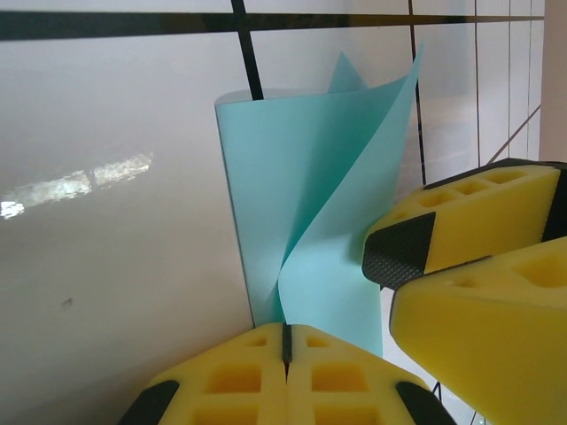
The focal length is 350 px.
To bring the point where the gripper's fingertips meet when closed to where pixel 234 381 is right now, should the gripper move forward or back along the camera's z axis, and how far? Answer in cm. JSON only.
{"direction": "back", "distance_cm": 2.2}

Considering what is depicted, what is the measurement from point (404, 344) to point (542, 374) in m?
0.026

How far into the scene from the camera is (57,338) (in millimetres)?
58

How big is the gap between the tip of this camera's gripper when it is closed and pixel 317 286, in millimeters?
23

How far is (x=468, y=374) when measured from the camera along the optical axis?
0.069m

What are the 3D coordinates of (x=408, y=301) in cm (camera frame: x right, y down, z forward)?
(2.8, 1.9, 7.6)

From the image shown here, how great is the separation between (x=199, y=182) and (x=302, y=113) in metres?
0.039

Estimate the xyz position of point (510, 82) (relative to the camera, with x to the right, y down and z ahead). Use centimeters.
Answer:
(20.0, -11.5, 30.3)

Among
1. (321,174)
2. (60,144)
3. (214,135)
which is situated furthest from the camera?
(321,174)

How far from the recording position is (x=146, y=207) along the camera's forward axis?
0.068 meters

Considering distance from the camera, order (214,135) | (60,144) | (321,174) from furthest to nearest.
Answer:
(321,174) → (214,135) → (60,144)

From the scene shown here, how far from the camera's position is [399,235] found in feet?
0.350

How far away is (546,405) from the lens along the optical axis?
0.060 metres

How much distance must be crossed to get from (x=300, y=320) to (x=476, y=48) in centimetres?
21.4

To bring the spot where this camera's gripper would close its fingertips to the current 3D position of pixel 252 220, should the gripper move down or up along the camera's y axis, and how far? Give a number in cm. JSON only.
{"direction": "up", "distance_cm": 3.3}

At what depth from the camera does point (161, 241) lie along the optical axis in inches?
2.79

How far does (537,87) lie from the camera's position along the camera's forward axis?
1.344ft

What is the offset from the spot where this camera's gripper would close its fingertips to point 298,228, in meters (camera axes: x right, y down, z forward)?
(0.003, -0.030, 0.008)

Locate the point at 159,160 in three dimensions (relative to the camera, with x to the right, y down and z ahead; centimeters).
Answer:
(-2.4, -1.1, 6.9)

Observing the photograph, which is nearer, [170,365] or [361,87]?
[170,365]

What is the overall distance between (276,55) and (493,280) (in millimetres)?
73

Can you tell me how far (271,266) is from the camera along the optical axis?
0.095 m

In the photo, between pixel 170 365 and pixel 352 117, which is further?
pixel 352 117

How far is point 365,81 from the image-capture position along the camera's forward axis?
4.88 inches

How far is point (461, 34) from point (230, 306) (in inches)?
7.97

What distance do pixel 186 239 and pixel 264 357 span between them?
0.097 feet
